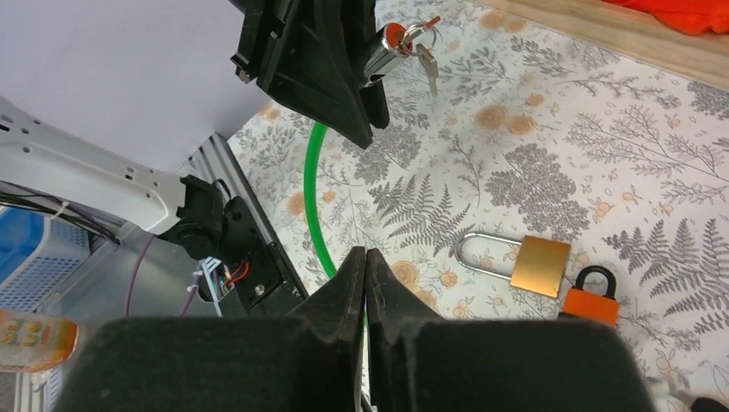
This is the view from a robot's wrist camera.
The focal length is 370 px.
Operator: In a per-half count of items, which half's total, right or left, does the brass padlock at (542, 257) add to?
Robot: right
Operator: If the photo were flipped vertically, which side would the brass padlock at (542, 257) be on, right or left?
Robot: right
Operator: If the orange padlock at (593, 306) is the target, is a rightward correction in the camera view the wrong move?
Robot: no
